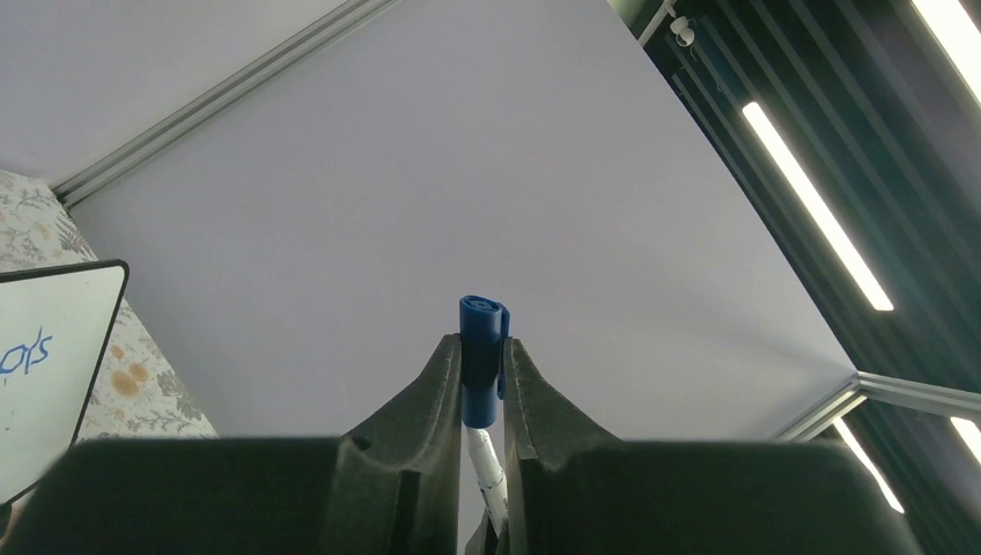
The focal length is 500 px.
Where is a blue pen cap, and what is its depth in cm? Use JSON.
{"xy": [481, 312], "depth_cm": 13.8}
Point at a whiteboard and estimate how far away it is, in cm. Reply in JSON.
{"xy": [59, 301], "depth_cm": 37.6}
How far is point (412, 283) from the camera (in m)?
0.852
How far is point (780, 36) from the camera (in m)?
2.147
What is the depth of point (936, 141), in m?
1.940
